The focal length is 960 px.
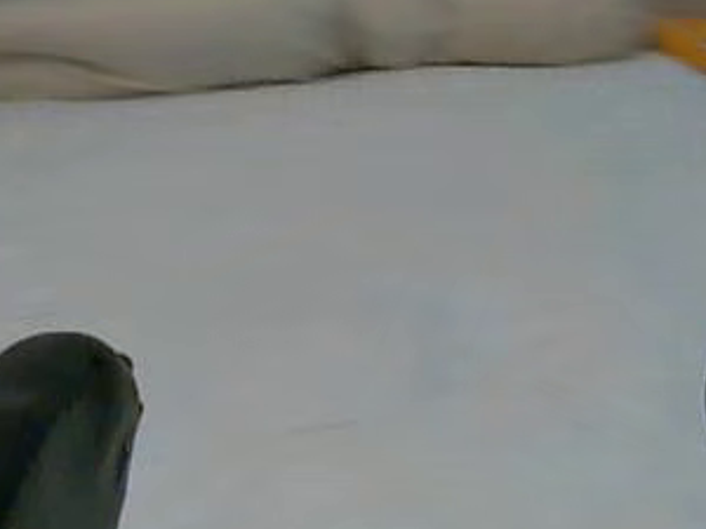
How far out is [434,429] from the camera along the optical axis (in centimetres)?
43.0

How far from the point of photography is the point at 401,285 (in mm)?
577

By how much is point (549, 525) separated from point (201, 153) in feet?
1.917

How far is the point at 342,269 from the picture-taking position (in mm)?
606

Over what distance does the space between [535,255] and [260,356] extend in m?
0.201

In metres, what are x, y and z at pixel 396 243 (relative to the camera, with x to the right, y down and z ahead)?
(0.029, -0.013, 0.641)

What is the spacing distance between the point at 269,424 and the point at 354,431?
4.2 centimetres

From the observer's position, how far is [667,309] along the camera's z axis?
20.49 inches

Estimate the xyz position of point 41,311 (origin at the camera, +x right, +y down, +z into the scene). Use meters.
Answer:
(-0.189, 0.029, 0.577)

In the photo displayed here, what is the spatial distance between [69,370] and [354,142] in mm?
782

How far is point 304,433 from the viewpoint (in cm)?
43.4

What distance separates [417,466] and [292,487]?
54mm

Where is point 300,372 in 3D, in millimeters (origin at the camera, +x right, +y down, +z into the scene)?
(-27, 56, 488)

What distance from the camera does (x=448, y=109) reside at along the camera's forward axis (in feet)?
3.039

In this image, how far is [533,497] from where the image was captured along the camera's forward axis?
376mm

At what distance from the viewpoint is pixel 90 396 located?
0.300ft

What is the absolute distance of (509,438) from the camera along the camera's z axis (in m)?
0.417

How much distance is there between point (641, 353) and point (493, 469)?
0.415 feet
